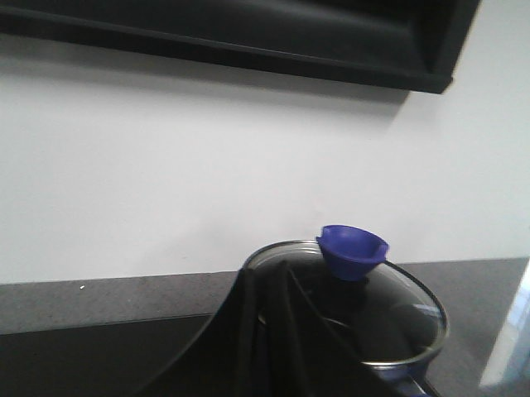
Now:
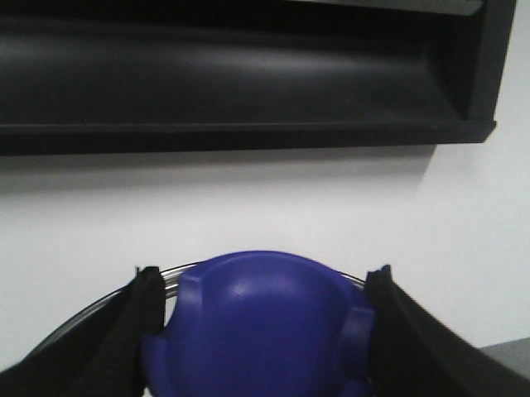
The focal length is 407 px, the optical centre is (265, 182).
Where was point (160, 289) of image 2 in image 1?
on the gripper
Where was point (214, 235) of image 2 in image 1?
[230, 140]
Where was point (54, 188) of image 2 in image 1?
[116, 83]
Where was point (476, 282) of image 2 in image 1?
[424, 211]
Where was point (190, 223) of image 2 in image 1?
[213, 128]
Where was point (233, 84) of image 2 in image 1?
[262, 20]
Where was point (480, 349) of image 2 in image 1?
[420, 266]
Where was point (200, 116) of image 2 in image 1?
[236, 40]
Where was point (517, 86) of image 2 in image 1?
[478, 58]
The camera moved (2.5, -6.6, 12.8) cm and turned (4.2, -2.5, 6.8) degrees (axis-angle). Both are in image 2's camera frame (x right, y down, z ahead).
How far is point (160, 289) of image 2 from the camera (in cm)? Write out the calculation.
Match in image 1: it moves with the camera, so can't triangulate
Depth by eye ≈ 10.4 cm
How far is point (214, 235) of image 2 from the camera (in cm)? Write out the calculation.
Match in image 1: (230, 140)
Lens distortion: small
With the camera's turn undone = (230, 140) rotated by (-4.2, 2.5, -6.8) degrees = (245, 173)
Parallax in y = 173 − 235 = -62 px
Pixels from centre = 173 − 182 = -9 px
Depth = (focal length × move down − pixels from centre × move ahead) / parallax = (407 × (-6.6) − (-9) × 12.8) / (-62) = (-2686.2 − (-115.2)) / (-62) = -2571 / (-62) = 41.5 cm
